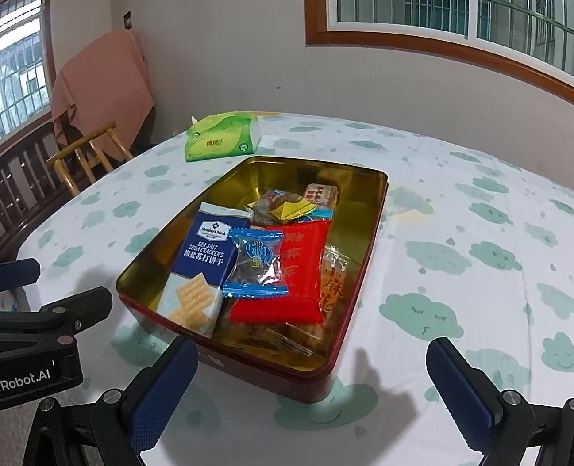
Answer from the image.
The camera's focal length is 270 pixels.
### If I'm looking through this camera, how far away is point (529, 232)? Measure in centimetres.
I'd say 25.8 centimetres.

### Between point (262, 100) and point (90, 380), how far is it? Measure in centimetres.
The distance is about 157.6 centimetres.

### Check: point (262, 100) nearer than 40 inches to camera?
nope

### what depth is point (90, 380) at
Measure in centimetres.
I'd estimate 16.4 centimetres.

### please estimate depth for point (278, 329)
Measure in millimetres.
Roughly 171 millimetres.

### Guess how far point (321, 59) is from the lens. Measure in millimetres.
Depth: 1140 millimetres.

